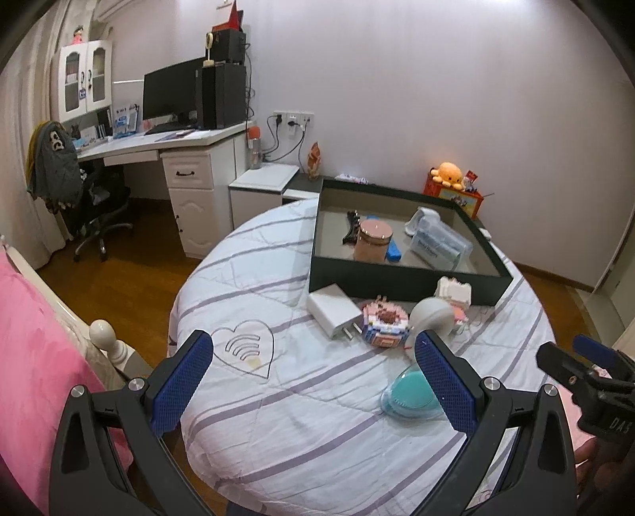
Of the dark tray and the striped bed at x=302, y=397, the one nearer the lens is the striped bed.
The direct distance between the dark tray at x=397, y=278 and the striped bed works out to 16.1 cm.
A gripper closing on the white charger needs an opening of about 4.3 cm.
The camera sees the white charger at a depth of 24.6 cm.
